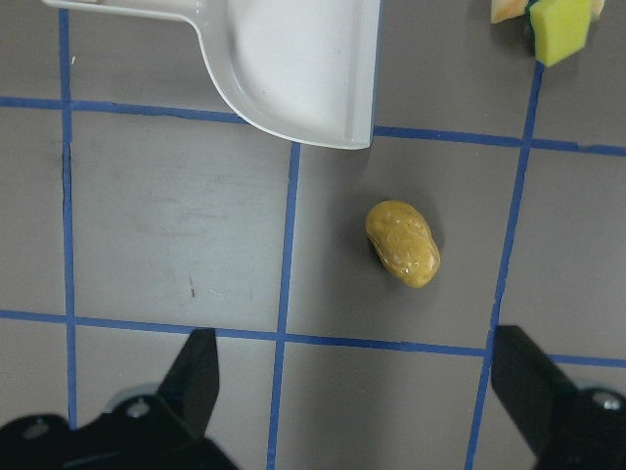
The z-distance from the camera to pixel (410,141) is 47 cm.
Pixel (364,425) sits 53 cm from the camera.
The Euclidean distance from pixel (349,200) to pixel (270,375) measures 22 cm.
